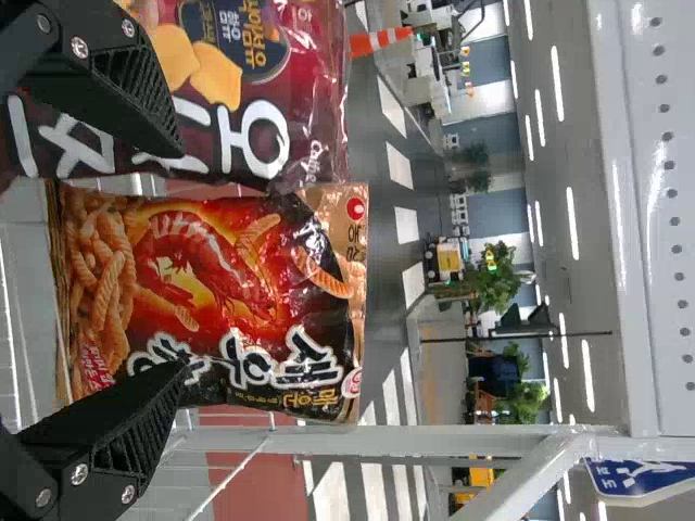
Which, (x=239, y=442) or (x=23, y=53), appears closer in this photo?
(x=23, y=53)

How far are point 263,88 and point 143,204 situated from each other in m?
0.105

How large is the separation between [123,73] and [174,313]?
0.167 metres

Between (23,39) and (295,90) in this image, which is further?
(295,90)

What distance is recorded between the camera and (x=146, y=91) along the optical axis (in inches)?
5.23

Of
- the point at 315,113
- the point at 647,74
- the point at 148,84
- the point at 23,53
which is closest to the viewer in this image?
the point at 23,53

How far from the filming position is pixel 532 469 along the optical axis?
0.233 meters

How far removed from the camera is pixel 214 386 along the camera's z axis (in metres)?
0.278

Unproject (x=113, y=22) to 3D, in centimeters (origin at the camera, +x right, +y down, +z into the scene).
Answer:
(-6.6, -6.5, 11.6)

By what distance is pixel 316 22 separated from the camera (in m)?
0.302

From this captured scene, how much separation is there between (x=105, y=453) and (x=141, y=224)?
18.4cm

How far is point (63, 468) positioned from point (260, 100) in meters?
0.232

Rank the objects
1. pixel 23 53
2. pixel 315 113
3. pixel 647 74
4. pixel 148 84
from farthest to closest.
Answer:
1. pixel 315 113
2. pixel 647 74
3. pixel 148 84
4. pixel 23 53

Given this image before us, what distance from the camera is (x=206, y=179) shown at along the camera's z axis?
0.269 meters

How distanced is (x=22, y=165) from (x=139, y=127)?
0.447ft

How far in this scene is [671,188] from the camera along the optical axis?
0.241 m

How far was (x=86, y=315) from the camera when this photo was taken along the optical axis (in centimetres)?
26.7

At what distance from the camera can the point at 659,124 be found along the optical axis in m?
0.239

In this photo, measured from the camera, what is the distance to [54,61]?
0.334 feet

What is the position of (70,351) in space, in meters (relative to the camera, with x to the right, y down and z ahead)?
(-0.183, 0.060, 0.274)

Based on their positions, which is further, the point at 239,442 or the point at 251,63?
the point at 239,442

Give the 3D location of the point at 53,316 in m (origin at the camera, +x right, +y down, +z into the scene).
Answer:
(-0.193, 0.038, 0.273)

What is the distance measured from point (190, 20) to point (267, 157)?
0.093m
